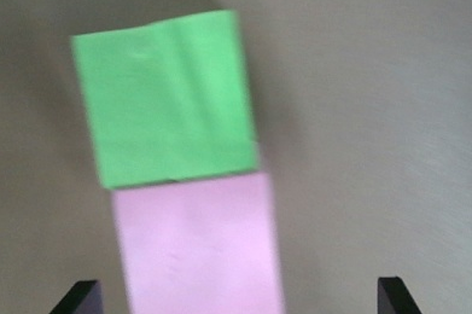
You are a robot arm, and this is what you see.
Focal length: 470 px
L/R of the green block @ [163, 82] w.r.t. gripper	left
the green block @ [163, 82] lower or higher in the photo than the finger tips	higher
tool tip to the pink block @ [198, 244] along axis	2 cm
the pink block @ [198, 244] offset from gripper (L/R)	left by 2 cm
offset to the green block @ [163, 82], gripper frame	left by 3 cm / up by 7 cm / forward by 2 cm
